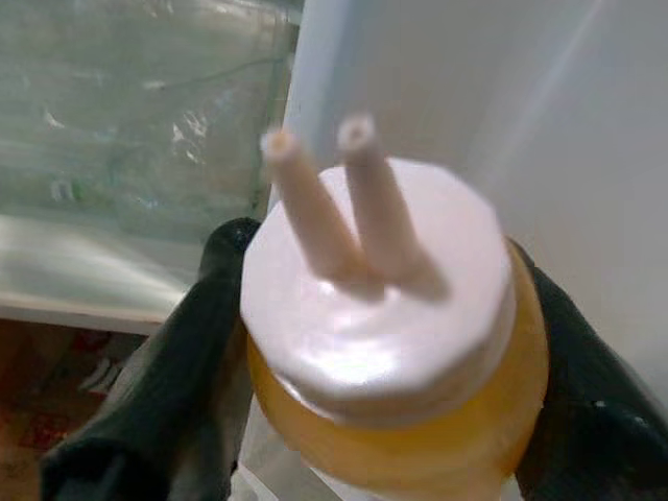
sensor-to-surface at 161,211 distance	367 mm.
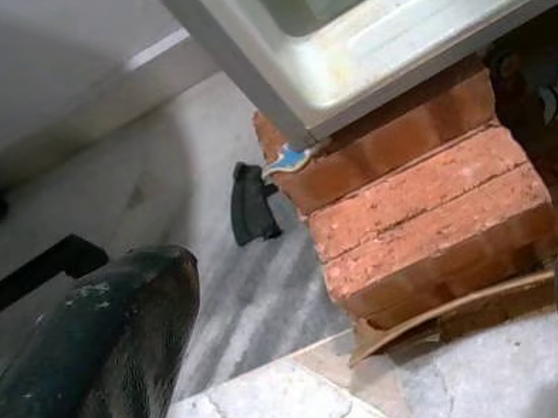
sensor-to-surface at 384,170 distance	530 mm.
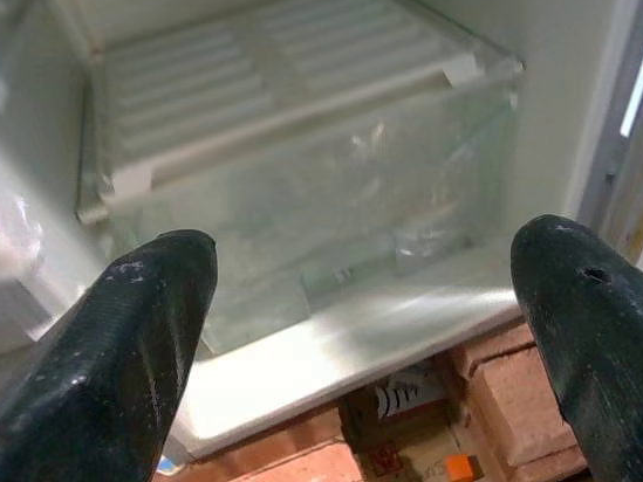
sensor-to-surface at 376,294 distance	533 mm.
